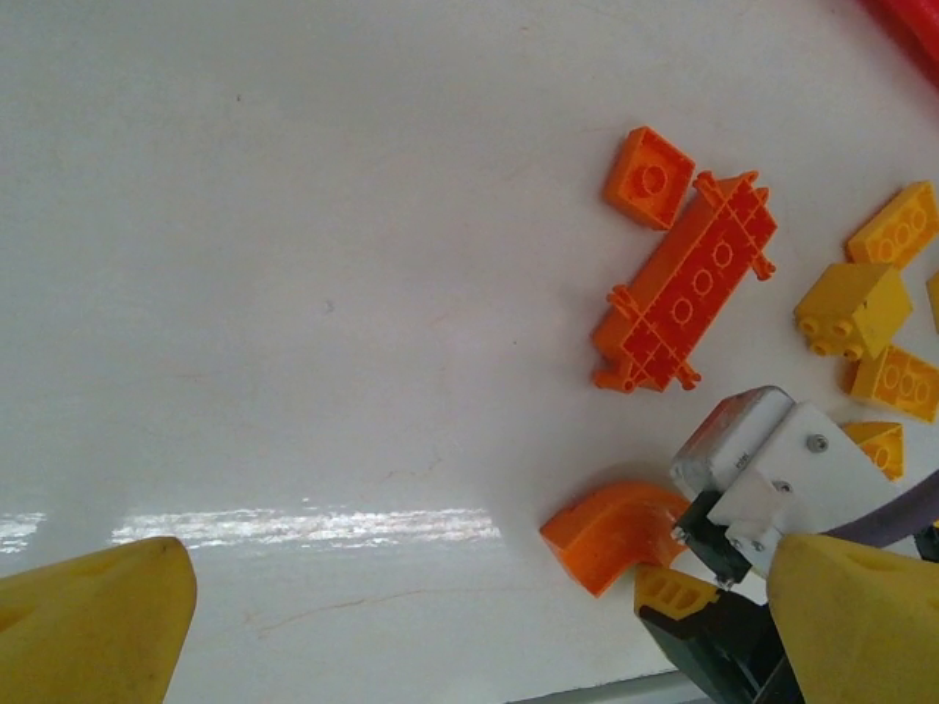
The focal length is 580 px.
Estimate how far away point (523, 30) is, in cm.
21.9
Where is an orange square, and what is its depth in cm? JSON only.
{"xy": [646, 176], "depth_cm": 24.3}
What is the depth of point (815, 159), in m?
0.295
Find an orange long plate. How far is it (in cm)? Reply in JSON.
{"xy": [690, 283], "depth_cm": 24.0}
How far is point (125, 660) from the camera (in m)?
0.078
